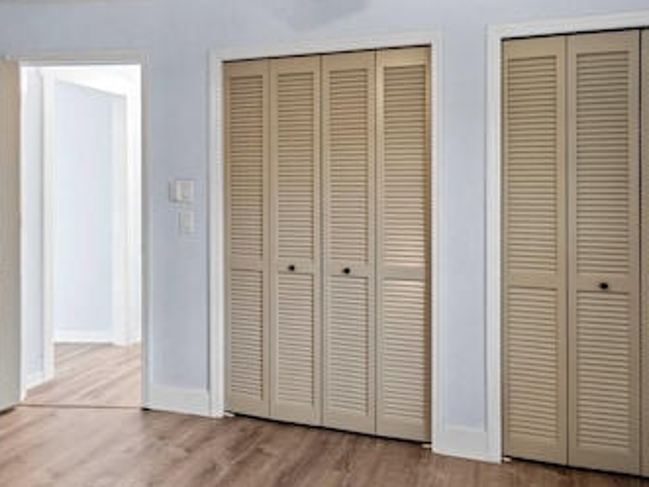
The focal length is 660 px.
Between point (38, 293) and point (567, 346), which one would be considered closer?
point (567, 346)

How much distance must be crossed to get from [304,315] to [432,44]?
155cm

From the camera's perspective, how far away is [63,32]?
12.3 ft

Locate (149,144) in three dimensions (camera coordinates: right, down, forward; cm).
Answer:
(-101, -58, 373)

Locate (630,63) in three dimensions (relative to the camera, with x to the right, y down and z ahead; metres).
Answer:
(1.35, -0.80, 2.87)

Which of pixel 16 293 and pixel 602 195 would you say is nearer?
pixel 602 195

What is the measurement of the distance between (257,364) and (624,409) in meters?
1.83

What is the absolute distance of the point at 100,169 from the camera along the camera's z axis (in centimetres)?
542

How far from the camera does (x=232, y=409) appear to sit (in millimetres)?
3792

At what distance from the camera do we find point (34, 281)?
14.2ft

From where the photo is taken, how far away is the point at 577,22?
9.54 feet

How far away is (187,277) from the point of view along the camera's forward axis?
3.75 metres

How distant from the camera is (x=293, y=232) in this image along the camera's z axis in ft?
11.7

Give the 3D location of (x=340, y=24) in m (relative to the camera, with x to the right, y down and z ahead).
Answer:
(0.08, -1.14, 3.32)

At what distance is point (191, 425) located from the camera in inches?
144

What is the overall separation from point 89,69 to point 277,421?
2.90 m

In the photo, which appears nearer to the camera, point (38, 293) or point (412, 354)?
point (412, 354)

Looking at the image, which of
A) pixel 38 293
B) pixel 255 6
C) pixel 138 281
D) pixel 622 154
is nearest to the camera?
pixel 622 154

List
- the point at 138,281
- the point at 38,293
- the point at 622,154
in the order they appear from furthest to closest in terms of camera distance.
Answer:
1. the point at 138,281
2. the point at 38,293
3. the point at 622,154

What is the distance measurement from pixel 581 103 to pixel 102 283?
4040mm

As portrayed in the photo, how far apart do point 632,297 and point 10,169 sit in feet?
10.9

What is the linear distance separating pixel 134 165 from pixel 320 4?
272 centimetres

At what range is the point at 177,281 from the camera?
377 centimetres
